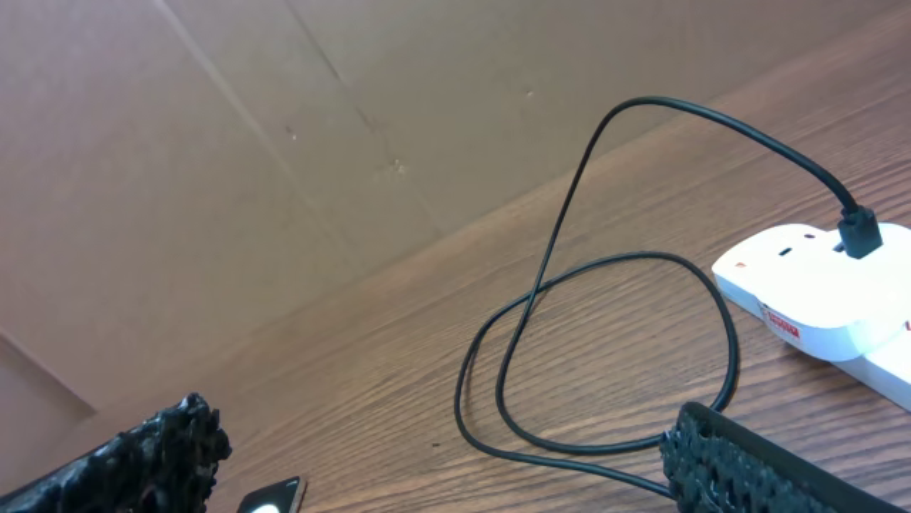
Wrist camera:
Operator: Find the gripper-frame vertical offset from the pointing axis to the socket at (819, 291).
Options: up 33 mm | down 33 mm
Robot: down 33 mm
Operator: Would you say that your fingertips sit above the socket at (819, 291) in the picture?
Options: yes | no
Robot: no
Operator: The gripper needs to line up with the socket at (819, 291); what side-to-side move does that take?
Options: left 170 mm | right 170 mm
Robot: right 170 mm
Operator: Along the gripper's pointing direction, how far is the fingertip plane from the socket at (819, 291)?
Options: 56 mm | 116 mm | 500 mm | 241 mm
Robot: 116 mm
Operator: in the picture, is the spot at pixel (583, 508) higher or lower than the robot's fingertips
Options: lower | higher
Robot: lower
